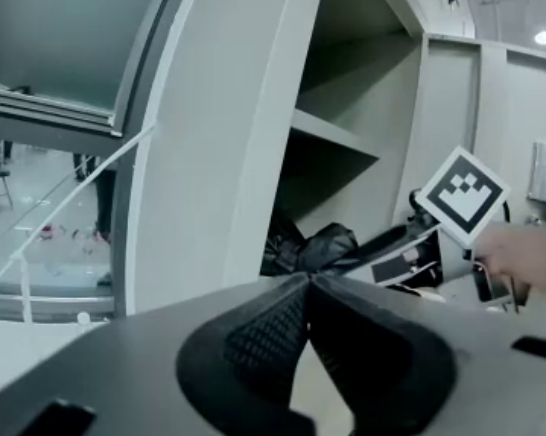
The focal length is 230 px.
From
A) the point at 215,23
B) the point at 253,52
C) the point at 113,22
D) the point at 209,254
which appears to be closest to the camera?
the point at 253,52

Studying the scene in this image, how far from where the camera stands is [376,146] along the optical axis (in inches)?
13.15

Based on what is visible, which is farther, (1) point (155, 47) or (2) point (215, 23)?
(1) point (155, 47)

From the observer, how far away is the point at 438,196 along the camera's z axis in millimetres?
169

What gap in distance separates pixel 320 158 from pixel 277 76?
345 millimetres

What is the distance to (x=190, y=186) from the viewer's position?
22.0 centimetres

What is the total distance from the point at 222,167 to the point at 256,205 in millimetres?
39

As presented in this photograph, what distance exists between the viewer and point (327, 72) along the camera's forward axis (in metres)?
0.434

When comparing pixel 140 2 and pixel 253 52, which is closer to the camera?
pixel 253 52

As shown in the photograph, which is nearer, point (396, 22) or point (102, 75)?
point (396, 22)

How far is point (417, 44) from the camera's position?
0.874ft

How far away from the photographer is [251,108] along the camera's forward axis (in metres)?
0.138

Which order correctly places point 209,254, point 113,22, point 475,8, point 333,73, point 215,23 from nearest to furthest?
point 209,254, point 215,23, point 333,73, point 113,22, point 475,8

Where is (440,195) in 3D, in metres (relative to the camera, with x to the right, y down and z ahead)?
(0.144, -0.014, 0.168)

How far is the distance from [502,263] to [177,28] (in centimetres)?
90.3

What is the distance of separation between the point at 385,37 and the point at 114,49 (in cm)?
78.4

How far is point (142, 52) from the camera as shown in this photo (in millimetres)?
544

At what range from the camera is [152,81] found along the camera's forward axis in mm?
586

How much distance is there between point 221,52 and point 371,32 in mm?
334

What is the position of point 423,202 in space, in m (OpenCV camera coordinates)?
(0.131, -0.008, 0.177)

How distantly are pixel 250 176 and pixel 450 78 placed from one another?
359 millimetres

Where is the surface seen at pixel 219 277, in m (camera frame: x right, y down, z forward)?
(-0.038, 0.043, 0.167)

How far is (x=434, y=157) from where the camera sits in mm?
290
